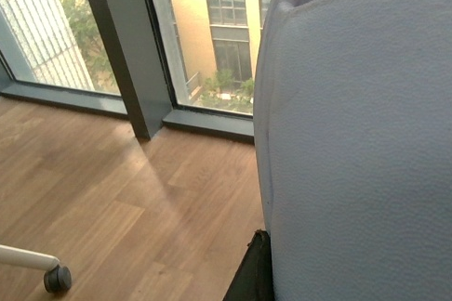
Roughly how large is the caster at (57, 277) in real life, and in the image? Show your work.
Physical size ~ 5.5 cm
Endpoints: (57, 266), (57, 292)
Apparent size = 292 - 266 = 26 px
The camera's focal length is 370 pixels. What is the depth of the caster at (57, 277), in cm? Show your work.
Depth = focal length * physical size / apparent size = 370 * 5.5 / 26 = 78.3 cm
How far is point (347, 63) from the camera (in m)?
0.067
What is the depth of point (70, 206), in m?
1.005
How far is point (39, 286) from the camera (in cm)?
81.0
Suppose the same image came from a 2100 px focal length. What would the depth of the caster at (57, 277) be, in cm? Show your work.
Depth = focal length * physical size / apparent size = 2100 * 5.5 / 26 = 444.2 cm
